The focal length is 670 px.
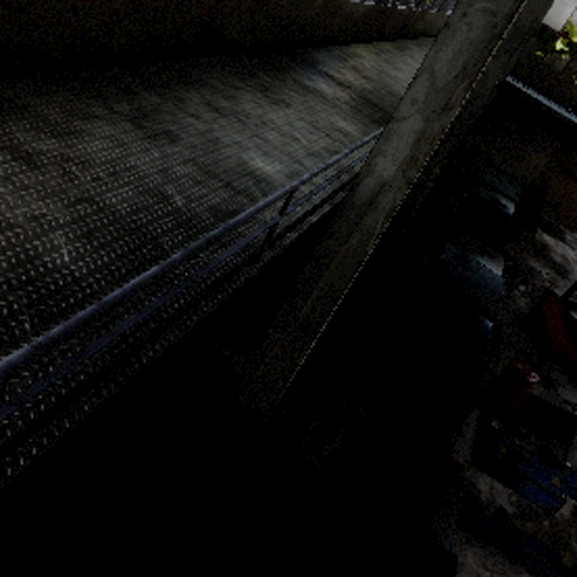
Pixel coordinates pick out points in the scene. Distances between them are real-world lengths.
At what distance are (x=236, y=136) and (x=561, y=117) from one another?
20420 mm

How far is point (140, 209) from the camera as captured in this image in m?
4.51

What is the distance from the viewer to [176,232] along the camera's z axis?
14.7 ft

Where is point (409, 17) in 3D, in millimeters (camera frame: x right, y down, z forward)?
(3309, -7401, 17494)

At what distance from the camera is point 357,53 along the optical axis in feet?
43.6

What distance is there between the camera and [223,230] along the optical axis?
11.0ft

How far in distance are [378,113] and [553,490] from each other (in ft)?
19.0

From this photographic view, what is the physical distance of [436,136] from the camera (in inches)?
229

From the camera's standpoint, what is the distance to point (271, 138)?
22.4ft

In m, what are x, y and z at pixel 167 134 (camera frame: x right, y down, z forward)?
(-1.01, -1.34, 5.70)

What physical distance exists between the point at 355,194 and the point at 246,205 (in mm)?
1316

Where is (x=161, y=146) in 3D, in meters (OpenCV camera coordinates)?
(-1.02, -1.18, 5.44)

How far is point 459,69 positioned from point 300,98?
341 centimetres

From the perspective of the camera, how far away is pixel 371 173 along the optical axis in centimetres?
605

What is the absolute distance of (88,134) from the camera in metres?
5.04

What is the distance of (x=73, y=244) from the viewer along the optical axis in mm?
3874
